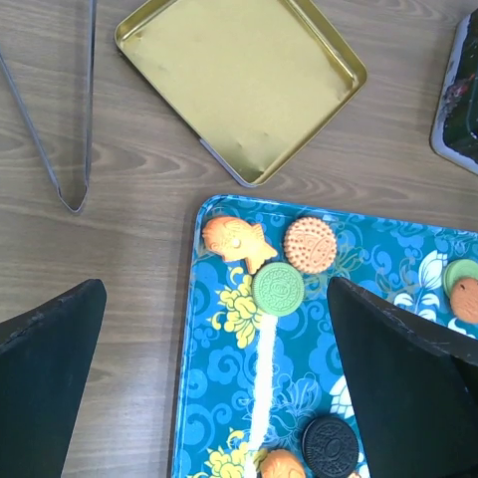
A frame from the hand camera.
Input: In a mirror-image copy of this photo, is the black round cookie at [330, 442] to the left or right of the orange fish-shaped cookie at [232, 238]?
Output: Left
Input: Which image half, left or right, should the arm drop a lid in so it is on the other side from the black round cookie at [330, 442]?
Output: Left
